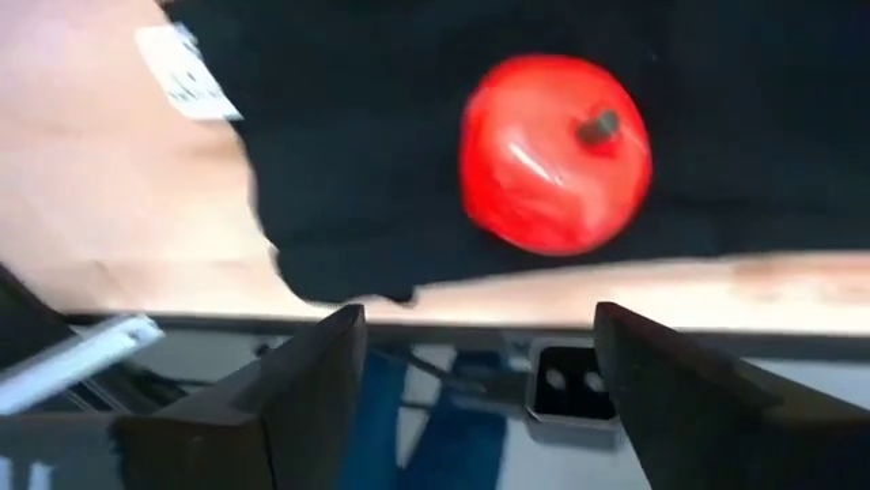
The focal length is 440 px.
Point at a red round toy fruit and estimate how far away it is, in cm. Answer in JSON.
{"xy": [553, 157], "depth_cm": 11.8}
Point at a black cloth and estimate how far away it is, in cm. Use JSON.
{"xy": [348, 75], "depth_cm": 16.0}
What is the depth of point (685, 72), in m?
0.131
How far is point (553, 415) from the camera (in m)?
0.198
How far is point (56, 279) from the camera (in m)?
0.339
